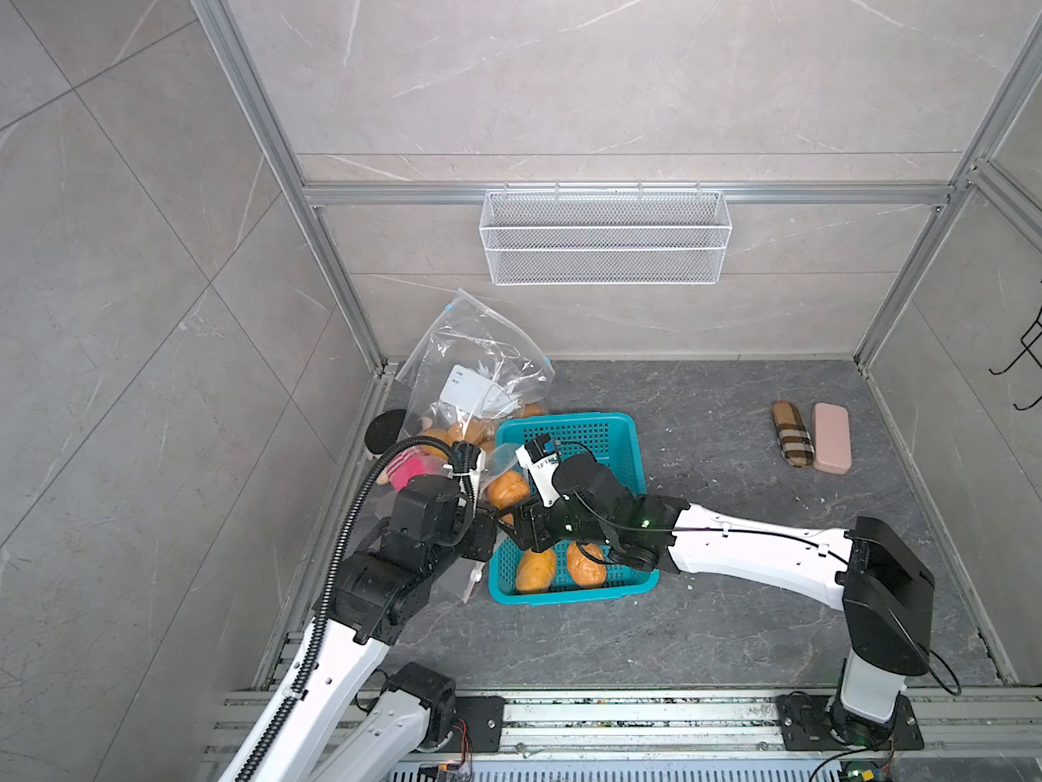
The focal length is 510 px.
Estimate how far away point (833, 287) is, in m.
1.11
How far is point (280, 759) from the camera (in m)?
0.41
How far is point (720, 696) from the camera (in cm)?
78.5
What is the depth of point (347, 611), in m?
0.47
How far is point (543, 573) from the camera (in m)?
0.85
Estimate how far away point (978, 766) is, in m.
0.73
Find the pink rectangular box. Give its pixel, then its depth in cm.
(832, 454), 103.1 cm
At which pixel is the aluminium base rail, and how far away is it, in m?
(613, 744), 0.743 m
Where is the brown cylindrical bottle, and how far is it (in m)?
(796, 441), 1.048 m
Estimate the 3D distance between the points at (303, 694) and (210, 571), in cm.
45.2
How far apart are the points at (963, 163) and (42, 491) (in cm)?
136.8
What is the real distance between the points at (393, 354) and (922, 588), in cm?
114.4
